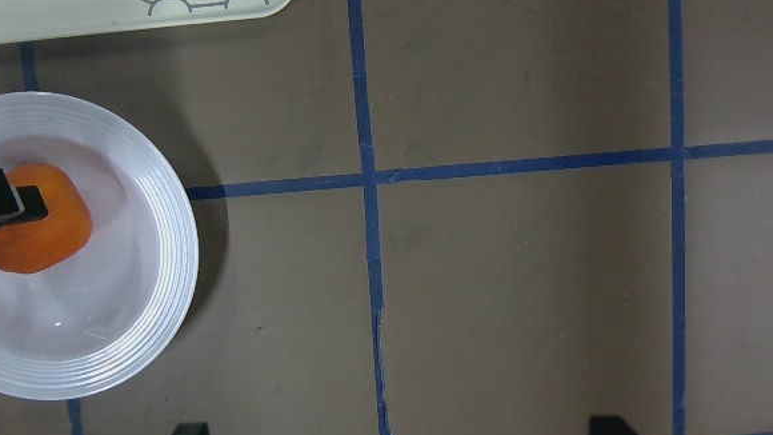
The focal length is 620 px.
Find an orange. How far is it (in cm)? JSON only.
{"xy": [24, 248], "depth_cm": 40.0}
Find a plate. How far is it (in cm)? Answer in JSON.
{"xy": [67, 330], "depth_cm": 47.0}
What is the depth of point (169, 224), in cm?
44.9
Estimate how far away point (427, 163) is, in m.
0.471
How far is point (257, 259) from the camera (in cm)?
47.7
